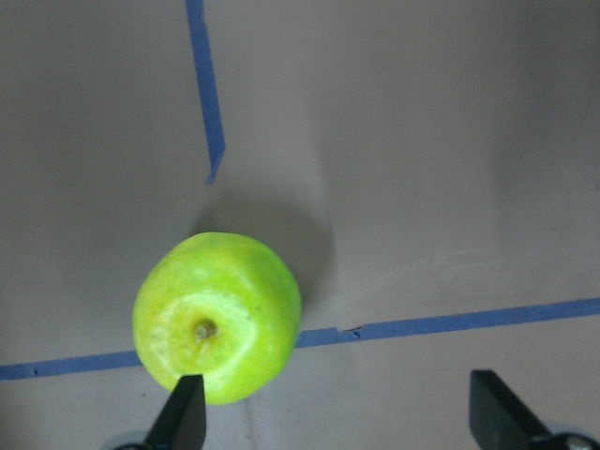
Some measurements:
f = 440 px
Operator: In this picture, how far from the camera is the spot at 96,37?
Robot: Approximately 24.1 centimeters
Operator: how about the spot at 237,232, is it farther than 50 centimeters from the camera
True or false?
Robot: False
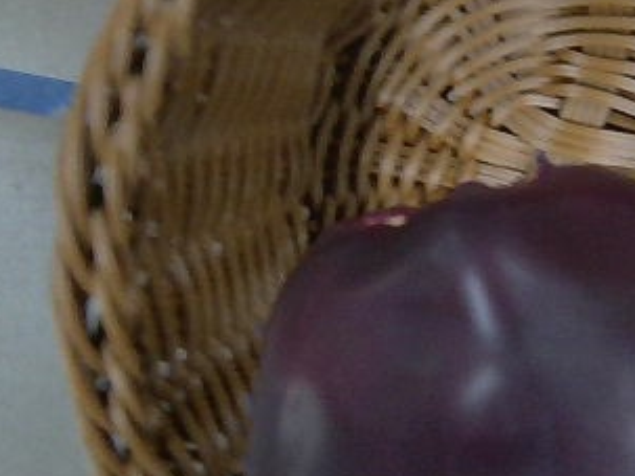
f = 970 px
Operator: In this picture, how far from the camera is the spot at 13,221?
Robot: Approximately 26.5 centimeters
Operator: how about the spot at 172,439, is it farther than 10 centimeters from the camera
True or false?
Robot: True
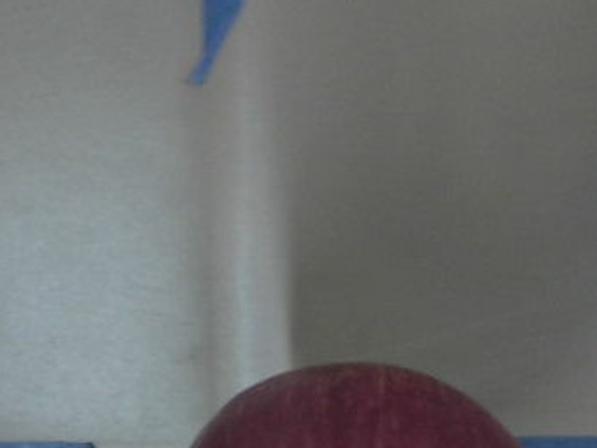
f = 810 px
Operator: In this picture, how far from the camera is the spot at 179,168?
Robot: Approximately 20.4 centimeters
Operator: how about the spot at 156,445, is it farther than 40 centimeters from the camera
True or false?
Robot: False
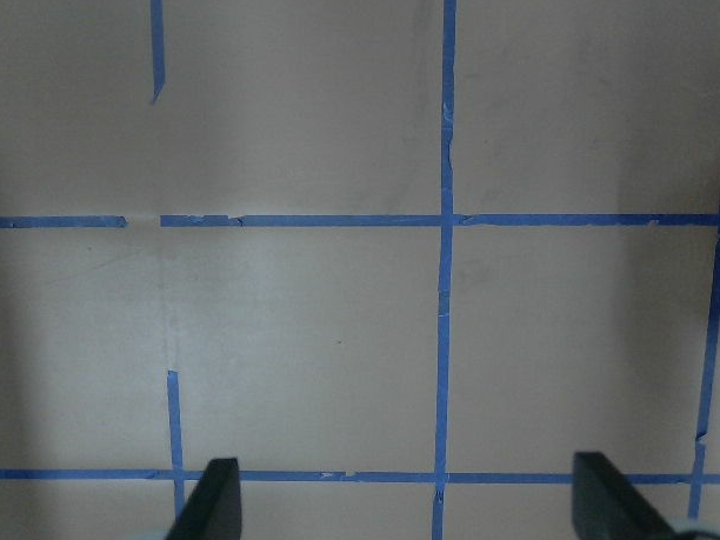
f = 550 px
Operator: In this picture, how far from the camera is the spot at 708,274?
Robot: Approximately 47.2 centimeters
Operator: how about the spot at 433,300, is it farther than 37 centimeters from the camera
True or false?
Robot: True
